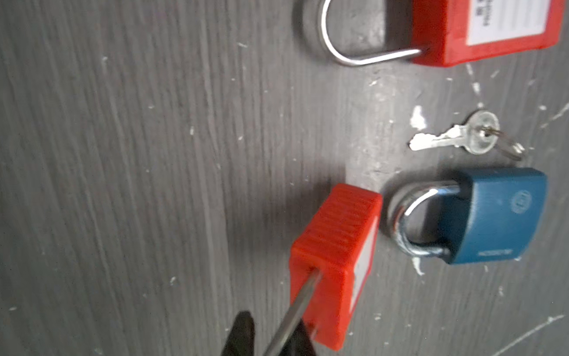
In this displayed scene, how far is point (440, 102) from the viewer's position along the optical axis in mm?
133

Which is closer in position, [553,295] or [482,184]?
[482,184]

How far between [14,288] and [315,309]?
131 millimetres

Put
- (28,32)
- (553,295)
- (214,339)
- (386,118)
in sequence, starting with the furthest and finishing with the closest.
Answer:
(553,295) > (214,339) > (386,118) > (28,32)

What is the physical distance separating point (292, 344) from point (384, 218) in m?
0.09

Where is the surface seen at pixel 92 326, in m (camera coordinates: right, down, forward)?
(-0.093, 0.066, 0.139)

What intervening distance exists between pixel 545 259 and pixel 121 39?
0.801 ft

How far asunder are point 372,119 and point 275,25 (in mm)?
55

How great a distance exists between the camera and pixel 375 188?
142mm

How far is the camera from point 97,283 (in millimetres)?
131

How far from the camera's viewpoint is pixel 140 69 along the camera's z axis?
10.3cm

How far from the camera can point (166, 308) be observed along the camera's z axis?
5.66 inches

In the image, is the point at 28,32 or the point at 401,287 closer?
the point at 28,32

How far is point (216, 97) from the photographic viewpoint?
4.40 inches

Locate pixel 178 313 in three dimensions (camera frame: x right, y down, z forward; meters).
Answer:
(-0.053, 0.063, 0.146)

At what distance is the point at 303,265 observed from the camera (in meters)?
0.10

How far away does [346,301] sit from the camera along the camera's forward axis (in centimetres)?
10.0

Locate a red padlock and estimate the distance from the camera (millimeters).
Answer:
(335, 262), 93 millimeters
